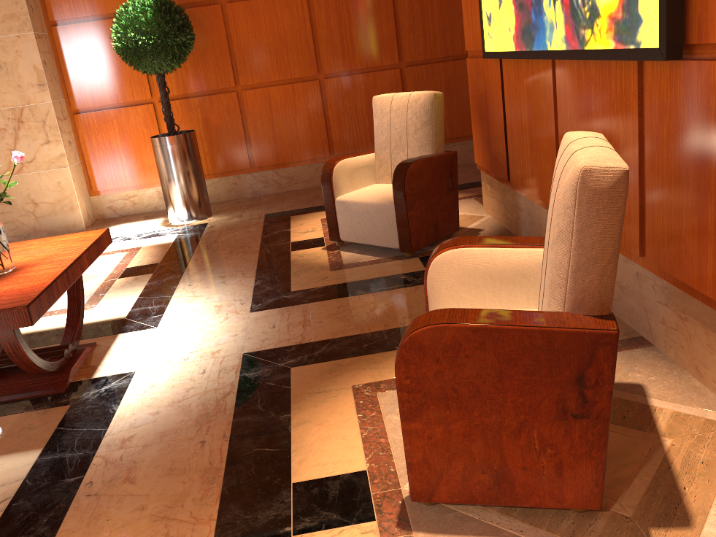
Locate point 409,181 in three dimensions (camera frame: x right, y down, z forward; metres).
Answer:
(0.31, -0.53, 3.88)

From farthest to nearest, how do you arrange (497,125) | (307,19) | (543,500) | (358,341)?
(307,19) → (497,125) → (358,341) → (543,500)

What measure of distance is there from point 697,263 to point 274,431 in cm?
158

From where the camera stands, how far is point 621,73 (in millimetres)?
2416

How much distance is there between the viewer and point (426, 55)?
621cm

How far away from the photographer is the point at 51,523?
2075mm

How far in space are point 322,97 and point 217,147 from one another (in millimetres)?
1140

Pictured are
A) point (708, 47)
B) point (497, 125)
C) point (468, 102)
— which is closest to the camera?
point (708, 47)

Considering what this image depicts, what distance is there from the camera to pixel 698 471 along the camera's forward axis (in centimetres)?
190

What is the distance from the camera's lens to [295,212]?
560 centimetres

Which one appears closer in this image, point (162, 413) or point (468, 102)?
point (162, 413)

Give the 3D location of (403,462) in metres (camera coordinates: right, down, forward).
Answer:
(0.15, 0.63, 2.13)

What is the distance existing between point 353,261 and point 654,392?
7.11ft

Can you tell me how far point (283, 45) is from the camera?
6054 mm

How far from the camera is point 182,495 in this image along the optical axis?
2.12 metres

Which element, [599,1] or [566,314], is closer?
[566,314]

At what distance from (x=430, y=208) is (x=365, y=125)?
2558 mm

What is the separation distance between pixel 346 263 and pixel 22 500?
2.33 m

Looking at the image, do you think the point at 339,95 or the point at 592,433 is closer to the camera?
the point at 592,433

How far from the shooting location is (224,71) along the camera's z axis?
6074mm

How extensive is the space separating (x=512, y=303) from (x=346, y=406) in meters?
0.75

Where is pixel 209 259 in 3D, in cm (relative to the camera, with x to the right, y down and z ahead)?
(-106, -7, 461)

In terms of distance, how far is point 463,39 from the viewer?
244 inches
